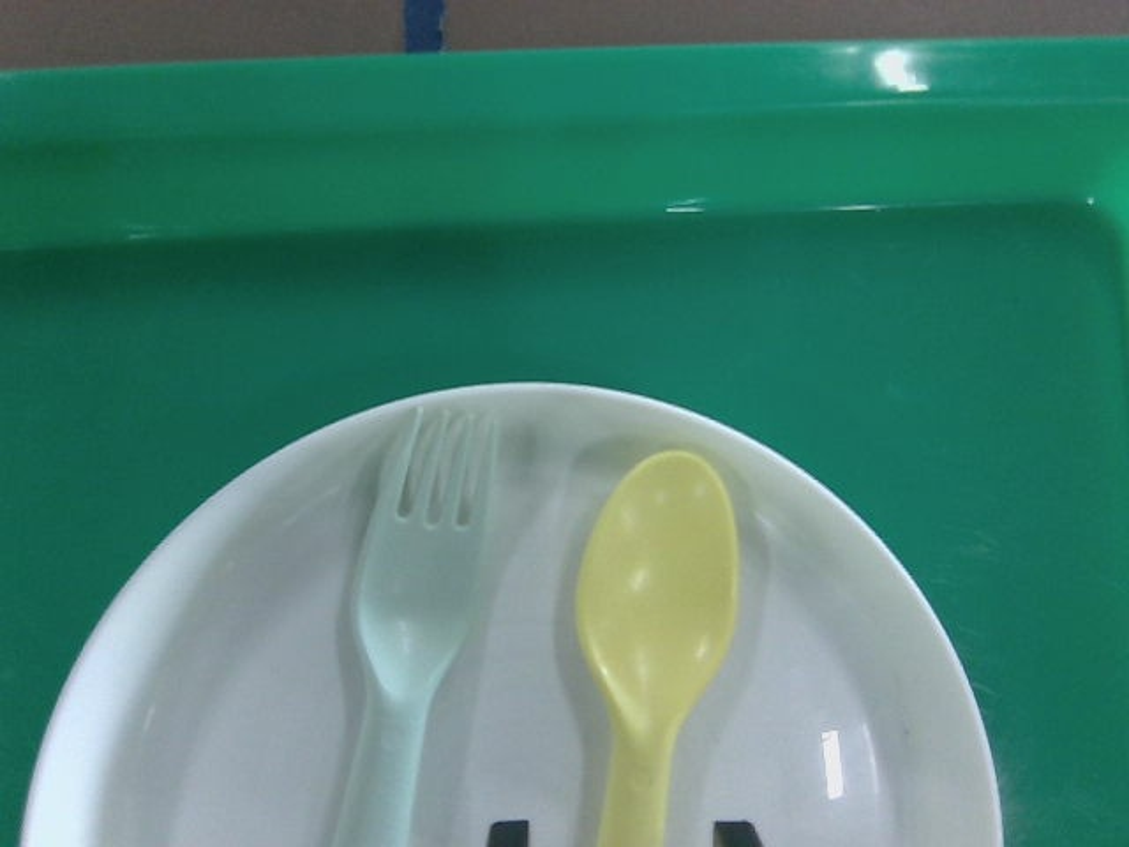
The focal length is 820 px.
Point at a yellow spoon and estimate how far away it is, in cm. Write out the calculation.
Location: (658, 581)
Endpoints: (581, 648), (727, 648)
Apparent size = 727 - 581 = 146 px
Actual size ≈ 3.1 cm
Depth = focal length * actual size / apparent size = 820 * 3.1 / 146 = 17.4 cm
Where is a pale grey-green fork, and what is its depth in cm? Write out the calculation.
Location: (418, 581)
Endpoints: (352, 619), (465, 641)
Apparent size = sqrt((465 - 352)^2 + (641 - 619)^2) = 115 px
Actual size ≈ 2.3 cm
Depth = focal length * actual size / apparent size = 820 * 2.3 / 115 = 16.4 cm
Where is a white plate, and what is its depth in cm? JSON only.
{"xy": [847, 704], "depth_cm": 17.8}
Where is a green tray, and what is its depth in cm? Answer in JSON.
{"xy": [265, 300], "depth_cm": 18.0}
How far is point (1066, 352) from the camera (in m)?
0.194
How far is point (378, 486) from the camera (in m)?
0.170
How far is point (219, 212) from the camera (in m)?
0.174
